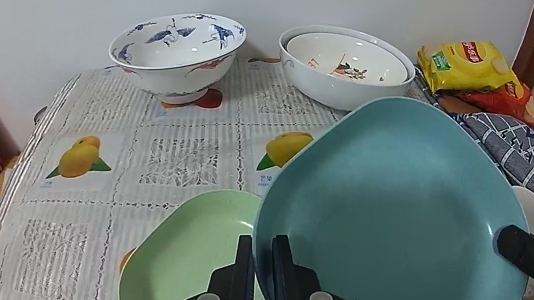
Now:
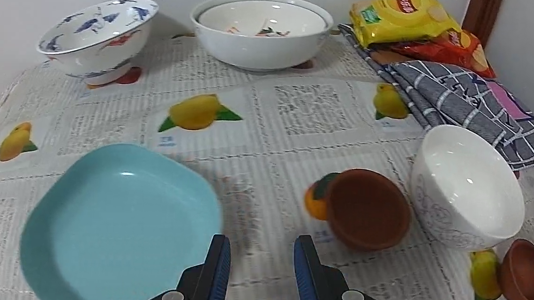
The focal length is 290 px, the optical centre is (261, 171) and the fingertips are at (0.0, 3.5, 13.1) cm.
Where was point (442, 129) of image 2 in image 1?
[513, 190]
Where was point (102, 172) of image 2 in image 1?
[211, 217]
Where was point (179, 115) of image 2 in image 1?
[276, 153]
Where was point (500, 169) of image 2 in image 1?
out of view
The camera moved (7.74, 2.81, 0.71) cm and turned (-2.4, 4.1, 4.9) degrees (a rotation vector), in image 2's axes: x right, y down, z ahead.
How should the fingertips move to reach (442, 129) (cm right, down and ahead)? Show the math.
Same point in image 1: (513, 190)
Lens distortion: too large to triangulate
Depth ≈ 22.7 cm
Right of the camera ≈ 16.6 cm
Down from the camera ≈ -3.8 cm
From the fingertips = (right, down, depth) - fingertips = (16.6, -3.8, 22.7) - (0.0, 3.5, 13.1) = (16.6, -7.3, 9.6) cm
Would closing now pinch that exact spot? no
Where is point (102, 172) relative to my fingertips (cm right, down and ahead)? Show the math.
Same point in image 1: (211, 217)
Lens distortion: too large to triangulate
Depth ≈ 21.5 cm
Right of the camera ≈ -13.3 cm
Down from the camera ≈ 0.1 cm
From the fingertips = (right, down, depth) - fingertips = (-13.3, 0.1, 21.5) - (0.0, 3.5, 13.1) = (-13.3, -3.4, 8.4) cm
Would closing now pinch that exact spot? no
